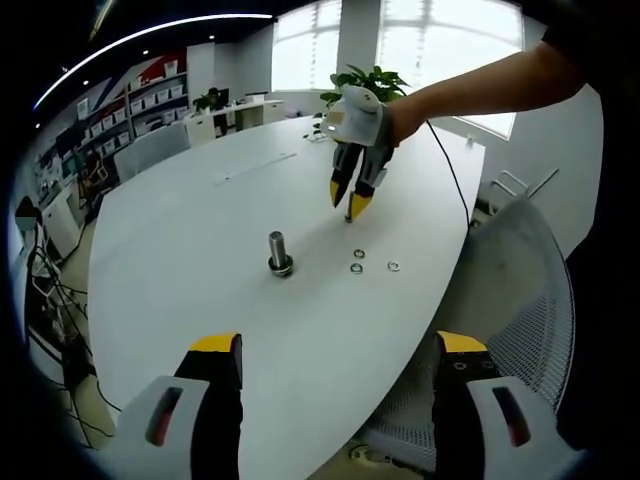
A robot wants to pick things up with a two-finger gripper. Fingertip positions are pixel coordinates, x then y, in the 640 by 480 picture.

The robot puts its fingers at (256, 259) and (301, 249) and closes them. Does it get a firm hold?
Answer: Yes

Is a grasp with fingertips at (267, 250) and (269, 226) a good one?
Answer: No

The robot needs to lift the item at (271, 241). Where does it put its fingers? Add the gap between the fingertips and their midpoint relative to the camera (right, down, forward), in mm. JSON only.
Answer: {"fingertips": [[258, 256], [299, 250]], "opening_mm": 57, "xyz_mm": [-72, 12, 277]}

